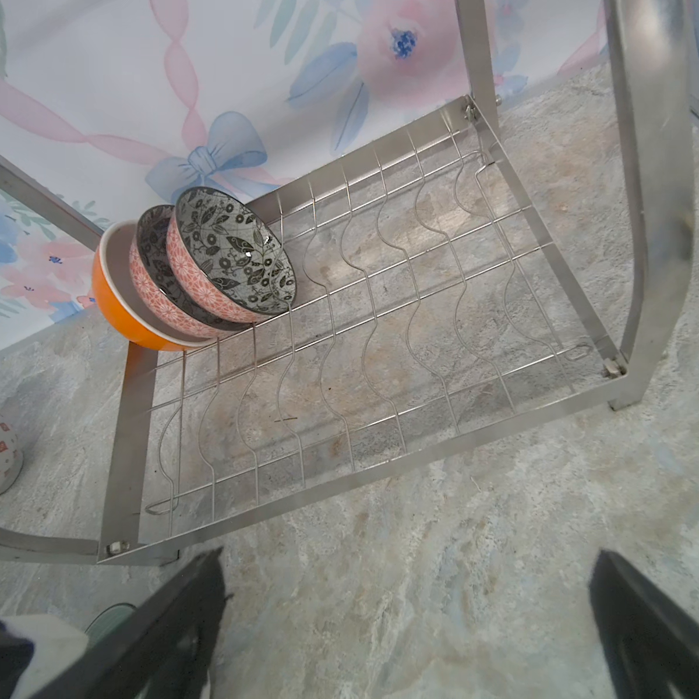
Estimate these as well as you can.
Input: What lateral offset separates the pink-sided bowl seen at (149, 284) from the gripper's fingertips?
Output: The lateral shift required before the jaws line up with the pink-sided bowl seen at (149, 284) is 0.190 metres left.
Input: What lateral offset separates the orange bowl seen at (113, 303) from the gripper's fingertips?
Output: The lateral shift required before the jaws line up with the orange bowl seen at (113, 303) is 0.221 metres left.
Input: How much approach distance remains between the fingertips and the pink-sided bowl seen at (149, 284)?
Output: The pink-sided bowl seen at (149, 284) lies ahead of the gripper tips, along the gripper axis, by 0.224 metres.
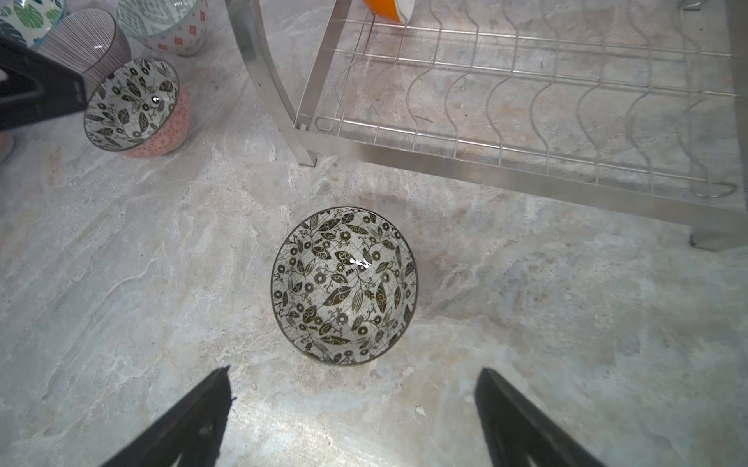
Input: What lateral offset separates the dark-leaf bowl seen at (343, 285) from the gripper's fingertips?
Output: The lateral shift required before the jaws line up with the dark-leaf bowl seen at (343, 285) is 0.007 metres left.
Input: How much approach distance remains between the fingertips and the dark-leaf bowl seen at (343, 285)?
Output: The dark-leaf bowl seen at (343, 285) lies ahead of the gripper tips, along the gripper axis, by 0.148 metres.
